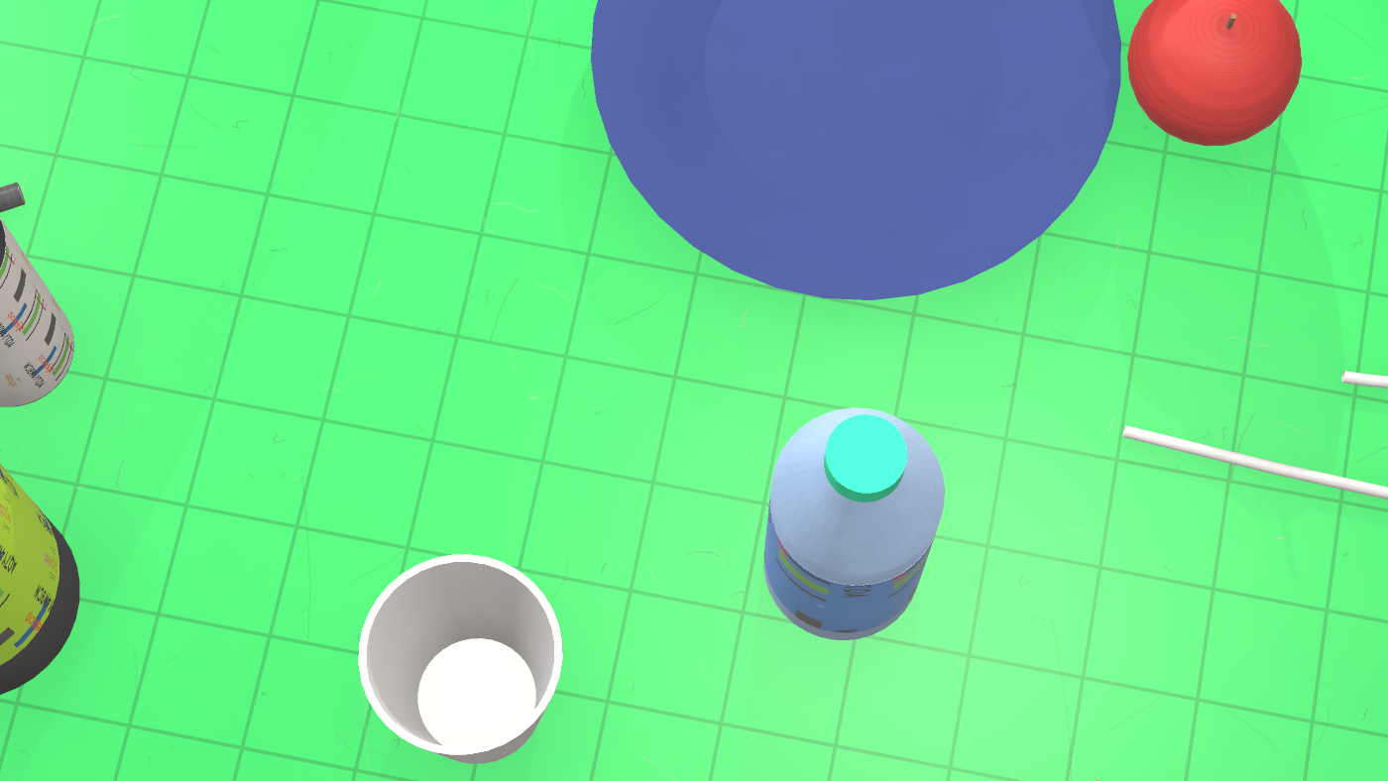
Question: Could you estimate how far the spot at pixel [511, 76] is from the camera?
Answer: It's roughly 123.2 cm from the lens.

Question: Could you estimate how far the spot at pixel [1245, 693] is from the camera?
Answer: It's roughly 114.9 cm from the lens.

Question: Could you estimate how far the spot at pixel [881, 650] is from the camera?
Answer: It's roughly 115.4 cm from the lens.

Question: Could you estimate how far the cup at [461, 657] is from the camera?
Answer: It's roughly 114.9 cm from the lens.

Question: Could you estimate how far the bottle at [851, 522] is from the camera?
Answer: It's roughly 102.6 cm from the lens.

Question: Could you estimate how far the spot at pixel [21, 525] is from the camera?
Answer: It's roughly 105.9 cm from the lens.

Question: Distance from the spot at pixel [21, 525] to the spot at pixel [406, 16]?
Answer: approx 31.4 cm

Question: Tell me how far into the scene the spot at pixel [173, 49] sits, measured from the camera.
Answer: Roughly 123.6 cm.

